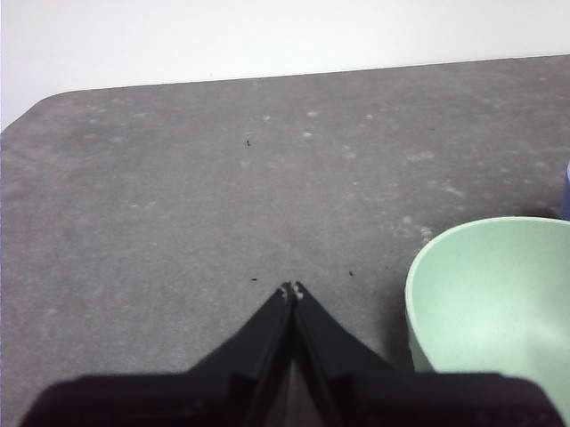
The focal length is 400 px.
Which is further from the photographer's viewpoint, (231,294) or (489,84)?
(489,84)

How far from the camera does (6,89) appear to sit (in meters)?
0.694

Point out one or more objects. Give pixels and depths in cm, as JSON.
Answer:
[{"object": "green bowl", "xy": [493, 303], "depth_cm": 24.8}]

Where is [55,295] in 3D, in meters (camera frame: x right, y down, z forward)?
(-0.180, 0.062, 0.310)

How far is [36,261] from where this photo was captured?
0.342 meters

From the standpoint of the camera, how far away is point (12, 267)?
1.108 feet

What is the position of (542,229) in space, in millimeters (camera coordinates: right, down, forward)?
(145, 9, 235)

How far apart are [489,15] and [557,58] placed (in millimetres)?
162

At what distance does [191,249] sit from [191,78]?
0.480m

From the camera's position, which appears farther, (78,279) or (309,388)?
(78,279)

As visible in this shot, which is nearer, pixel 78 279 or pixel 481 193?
pixel 78 279

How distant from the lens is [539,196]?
15.41 inches

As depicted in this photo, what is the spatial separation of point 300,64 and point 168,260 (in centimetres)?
51.8

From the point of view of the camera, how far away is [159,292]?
308mm

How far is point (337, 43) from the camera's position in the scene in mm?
722

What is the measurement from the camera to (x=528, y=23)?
0.739m

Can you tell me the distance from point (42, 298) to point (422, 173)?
1.218ft

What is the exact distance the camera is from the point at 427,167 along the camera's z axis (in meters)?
0.447
